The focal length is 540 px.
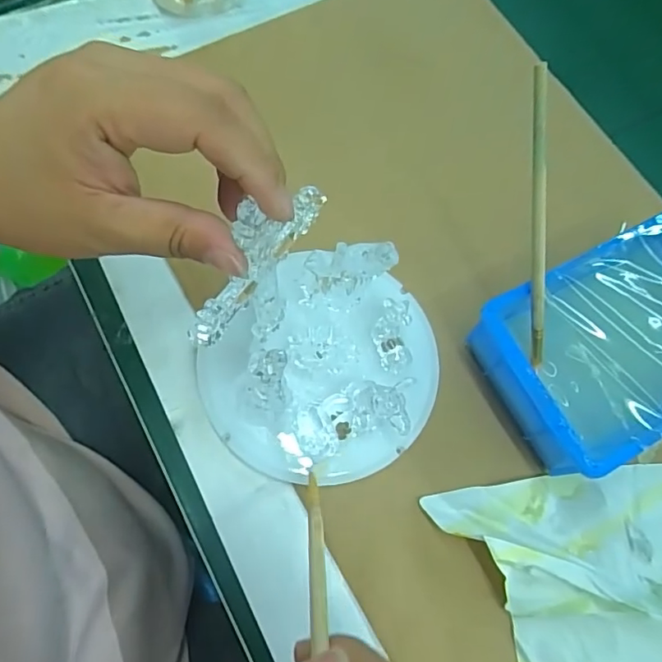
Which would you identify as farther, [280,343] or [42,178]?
[280,343]

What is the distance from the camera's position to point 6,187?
0.177 m

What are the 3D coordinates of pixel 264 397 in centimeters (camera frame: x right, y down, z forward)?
(-3.5, 3.5, 28.5)

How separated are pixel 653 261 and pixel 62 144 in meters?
0.276

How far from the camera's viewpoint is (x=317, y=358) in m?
0.287

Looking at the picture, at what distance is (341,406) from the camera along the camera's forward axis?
286 mm

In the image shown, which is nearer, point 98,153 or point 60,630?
point 98,153

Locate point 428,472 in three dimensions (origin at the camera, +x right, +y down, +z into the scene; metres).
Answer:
(0.052, 0.076, 0.291)

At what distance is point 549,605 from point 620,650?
0.046 meters

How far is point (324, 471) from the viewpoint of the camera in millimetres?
281

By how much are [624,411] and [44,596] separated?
29.4 cm

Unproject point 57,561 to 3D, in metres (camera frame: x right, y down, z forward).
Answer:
(-0.149, 0.125, 0.296)

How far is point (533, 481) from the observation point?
0.290 m

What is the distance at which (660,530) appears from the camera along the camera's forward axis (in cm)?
28.3

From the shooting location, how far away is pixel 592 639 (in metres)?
0.266

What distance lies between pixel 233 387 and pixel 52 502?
14.0cm

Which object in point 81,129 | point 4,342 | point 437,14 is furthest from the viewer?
point 4,342

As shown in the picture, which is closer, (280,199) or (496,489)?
(280,199)

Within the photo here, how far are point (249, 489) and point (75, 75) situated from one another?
0.670 feet

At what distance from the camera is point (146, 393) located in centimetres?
30.2

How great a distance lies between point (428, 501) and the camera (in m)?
0.284

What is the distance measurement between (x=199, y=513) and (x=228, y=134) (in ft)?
0.642

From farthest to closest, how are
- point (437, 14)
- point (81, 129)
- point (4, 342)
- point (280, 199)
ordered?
point (4, 342), point (437, 14), point (280, 199), point (81, 129)
